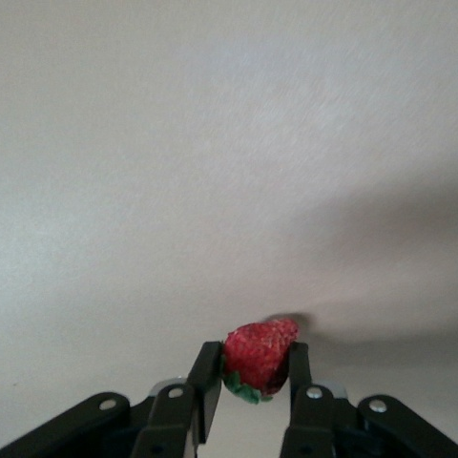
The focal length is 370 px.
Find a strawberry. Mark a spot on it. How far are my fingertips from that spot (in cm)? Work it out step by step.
Where the fingertips would meet: pixel (256, 364), depth ≈ 16.4 cm
Strawberry: pixel (257, 357), depth ≈ 14.4 cm
Ahead = object depth - fingertip depth = 14.4 - 16.4 = -2.0 cm
Right of the fingertips ≈ 0.1 cm
Down from the fingertips ≈ -1.0 cm
Total distance = sqrt(ahead^2 + right^2 + down^2) = sqrt((-2.0)^2 + 0.1^2 + (-1.0)^2) = 2.2 cm
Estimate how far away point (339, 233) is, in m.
0.16
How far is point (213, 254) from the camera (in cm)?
18.4
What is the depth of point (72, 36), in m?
0.19
